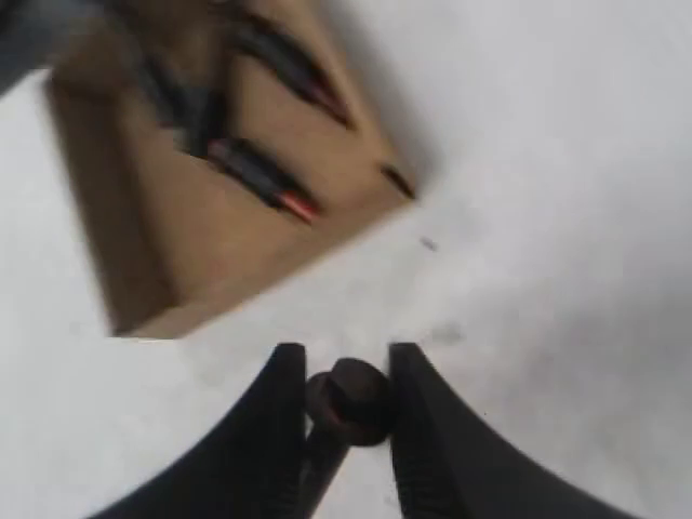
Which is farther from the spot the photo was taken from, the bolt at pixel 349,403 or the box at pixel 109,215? the box
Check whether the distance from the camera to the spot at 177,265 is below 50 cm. yes
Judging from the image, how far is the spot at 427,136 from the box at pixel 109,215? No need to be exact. 16 cm
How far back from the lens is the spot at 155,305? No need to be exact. 27 cm
